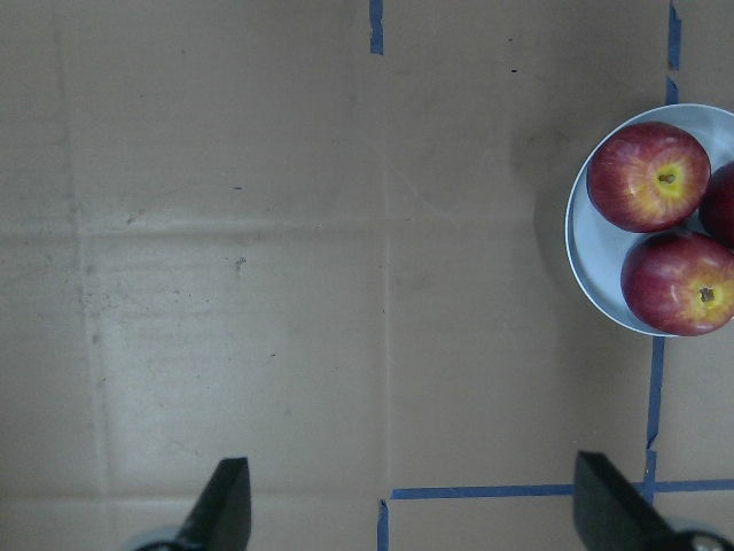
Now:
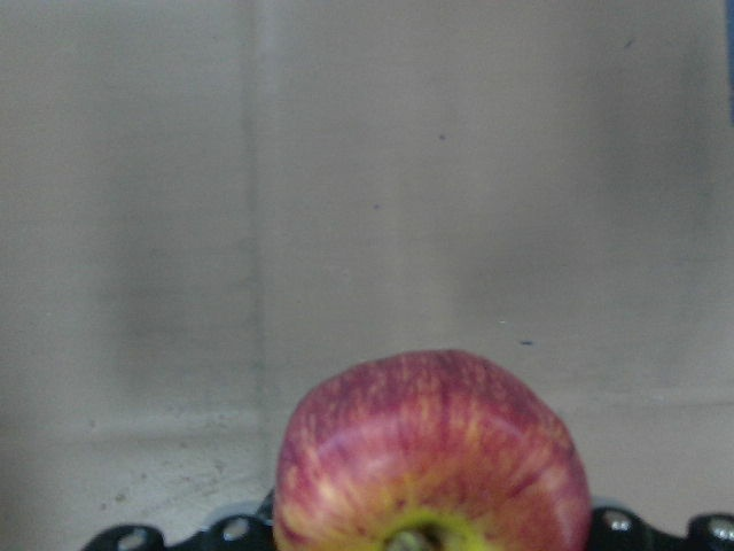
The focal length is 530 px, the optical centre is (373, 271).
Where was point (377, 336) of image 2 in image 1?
[143, 181]
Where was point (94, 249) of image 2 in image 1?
out of view
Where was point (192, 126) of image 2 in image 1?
[21, 39]
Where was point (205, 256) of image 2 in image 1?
[33, 125]
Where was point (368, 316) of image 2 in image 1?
[137, 167]
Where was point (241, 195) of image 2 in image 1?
[54, 86]
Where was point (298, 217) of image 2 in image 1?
[91, 102]
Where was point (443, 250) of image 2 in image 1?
[183, 127]
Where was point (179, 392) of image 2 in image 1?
[21, 210]
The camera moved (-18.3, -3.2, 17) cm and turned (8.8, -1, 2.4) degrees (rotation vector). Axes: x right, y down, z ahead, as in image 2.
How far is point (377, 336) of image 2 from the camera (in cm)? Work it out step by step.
Same point in image 1: (143, 181)
Lens distortion: small
Corrected for the turn = (143, 181) rotated by (-8.8, 1, -2.4) degrees = (155, 273)
Disparity in x = 155 − 377 = -222 px
Pixels from centre = 155 − 373 = -218 px
Depth = (focal length × move right − pixels from centre × move ahead) ÷ disparity = (530 × (-18.3) − (-218) × 17) ÷ (-222) = (-9699 − (-3706)) ÷ (-222) = -5993 ÷ (-222) = 27.0 cm
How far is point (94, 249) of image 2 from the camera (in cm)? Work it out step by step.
Same point in image 1: out of view, so can't triangulate
Depth ≈ 26.8 cm
